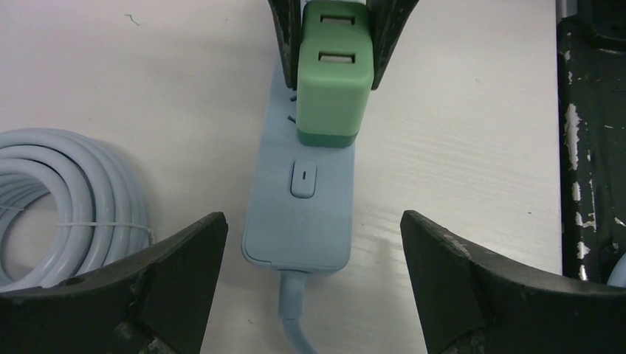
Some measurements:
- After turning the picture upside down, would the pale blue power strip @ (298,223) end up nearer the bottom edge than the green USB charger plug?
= no
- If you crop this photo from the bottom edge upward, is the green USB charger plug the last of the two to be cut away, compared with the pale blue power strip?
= yes
